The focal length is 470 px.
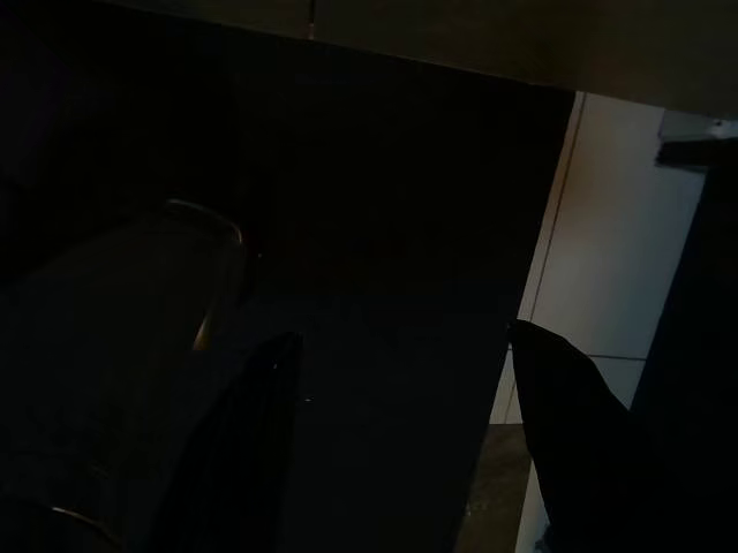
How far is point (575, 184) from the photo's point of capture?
0.69 metres

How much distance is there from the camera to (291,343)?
4.04 inches

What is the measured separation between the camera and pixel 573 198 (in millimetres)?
695

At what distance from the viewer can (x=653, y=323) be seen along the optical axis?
2.549 feet

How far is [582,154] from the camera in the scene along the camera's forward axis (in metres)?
0.68

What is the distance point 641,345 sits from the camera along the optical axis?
78.6cm

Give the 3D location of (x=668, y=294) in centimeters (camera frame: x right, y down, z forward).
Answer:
(49.9, 4.9, 76.5)

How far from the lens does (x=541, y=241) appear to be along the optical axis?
70.3cm

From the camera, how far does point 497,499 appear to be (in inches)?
32.63

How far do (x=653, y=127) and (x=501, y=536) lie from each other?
74.8 cm

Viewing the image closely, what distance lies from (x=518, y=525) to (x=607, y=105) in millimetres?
742

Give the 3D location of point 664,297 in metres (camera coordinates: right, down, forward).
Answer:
(0.494, 0.055, 0.767)

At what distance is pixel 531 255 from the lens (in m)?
0.71

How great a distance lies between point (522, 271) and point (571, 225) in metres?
0.10

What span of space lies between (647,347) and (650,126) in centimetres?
36.8

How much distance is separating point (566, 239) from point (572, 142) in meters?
0.14

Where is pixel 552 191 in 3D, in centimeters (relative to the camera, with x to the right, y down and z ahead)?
(27.4, -10.9, 68.5)

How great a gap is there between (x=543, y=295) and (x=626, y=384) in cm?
25.0
